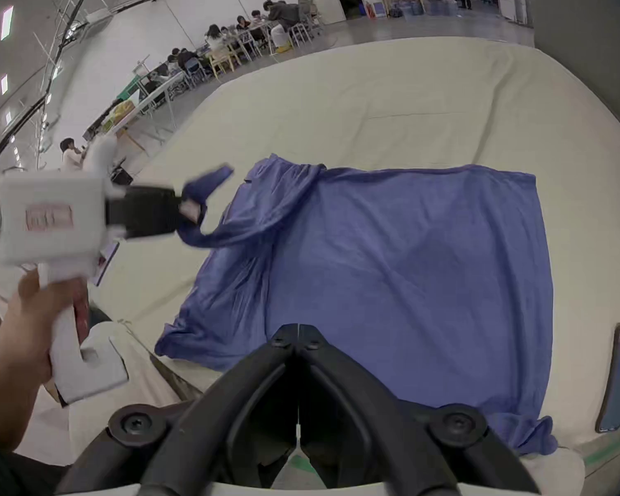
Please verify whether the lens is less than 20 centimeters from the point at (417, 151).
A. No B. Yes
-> A. No
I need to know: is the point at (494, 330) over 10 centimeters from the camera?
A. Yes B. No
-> A. Yes
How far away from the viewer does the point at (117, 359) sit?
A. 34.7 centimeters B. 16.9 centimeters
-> A. 34.7 centimeters
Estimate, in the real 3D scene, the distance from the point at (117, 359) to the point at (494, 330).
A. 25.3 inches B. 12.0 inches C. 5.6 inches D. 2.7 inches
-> A. 25.3 inches
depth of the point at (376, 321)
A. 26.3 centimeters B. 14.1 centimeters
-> A. 26.3 centimeters
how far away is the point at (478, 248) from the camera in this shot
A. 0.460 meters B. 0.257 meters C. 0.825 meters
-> B. 0.257 meters
